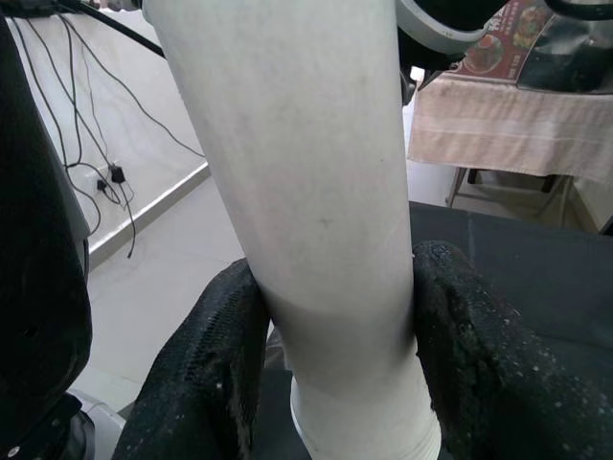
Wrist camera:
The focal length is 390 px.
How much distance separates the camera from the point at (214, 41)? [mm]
Close to 56 millimeters.
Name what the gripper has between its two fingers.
A white tube-like object
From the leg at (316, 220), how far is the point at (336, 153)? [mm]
The distance is about 12 millimeters.
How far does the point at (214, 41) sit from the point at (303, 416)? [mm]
I'd say 91 millimeters.
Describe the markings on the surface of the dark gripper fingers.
The dark, rough fingers are dotted with small pale specks.
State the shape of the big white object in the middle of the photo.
Roughly cylindrical
